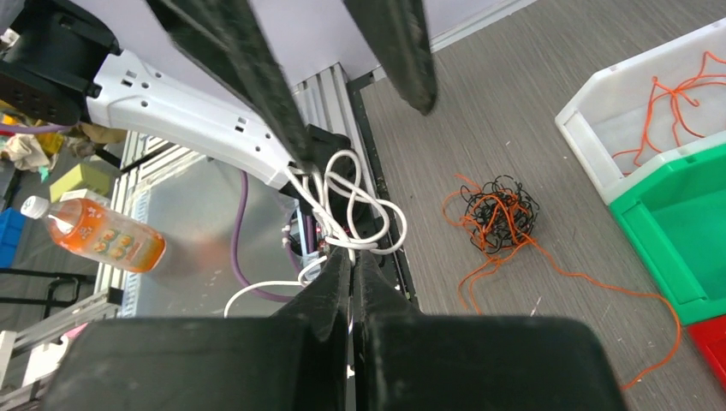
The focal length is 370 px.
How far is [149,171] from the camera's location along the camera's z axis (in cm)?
80.7

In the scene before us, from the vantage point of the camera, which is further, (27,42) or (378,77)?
(378,77)

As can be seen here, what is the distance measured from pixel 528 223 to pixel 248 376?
0.413 metres

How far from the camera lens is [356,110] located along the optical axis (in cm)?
63.3

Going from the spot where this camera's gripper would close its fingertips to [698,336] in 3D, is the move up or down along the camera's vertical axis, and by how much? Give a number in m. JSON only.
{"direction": "down", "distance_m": 0.082}

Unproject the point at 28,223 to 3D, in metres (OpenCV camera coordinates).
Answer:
(-2.540, 0.106, 2.819)

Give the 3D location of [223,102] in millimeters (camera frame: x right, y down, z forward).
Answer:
(-140, -112, 383)

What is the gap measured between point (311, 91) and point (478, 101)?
0.312 metres

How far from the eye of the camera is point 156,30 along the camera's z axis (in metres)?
0.580

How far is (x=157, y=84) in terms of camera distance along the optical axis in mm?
351

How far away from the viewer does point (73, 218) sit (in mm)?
541

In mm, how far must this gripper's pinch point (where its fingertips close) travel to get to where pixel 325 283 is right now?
48

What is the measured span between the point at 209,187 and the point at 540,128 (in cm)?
56.1

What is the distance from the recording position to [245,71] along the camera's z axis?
0.104 metres

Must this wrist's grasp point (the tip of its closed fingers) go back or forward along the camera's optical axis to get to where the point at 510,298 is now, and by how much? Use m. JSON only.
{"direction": "forward", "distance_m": 0.245}

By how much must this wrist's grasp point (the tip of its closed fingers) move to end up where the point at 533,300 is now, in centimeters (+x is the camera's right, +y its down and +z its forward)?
(18.5, 7.6, 23.4)

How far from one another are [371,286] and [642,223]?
0.347 metres

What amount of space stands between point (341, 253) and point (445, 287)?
323 mm

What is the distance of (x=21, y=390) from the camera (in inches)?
25.94

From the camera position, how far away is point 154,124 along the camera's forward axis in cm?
35.3

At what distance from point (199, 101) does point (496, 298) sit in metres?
0.372

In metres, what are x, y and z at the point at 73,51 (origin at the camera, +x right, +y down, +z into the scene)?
(-0.247, -0.137, 0.317)

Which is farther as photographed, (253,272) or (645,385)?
(253,272)

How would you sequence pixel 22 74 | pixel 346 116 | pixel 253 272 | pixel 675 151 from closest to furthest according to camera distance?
pixel 22 74 → pixel 675 151 → pixel 253 272 → pixel 346 116

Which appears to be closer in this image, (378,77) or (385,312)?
(385,312)

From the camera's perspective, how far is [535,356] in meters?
0.032

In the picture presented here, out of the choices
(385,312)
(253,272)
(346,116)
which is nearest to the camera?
(385,312)
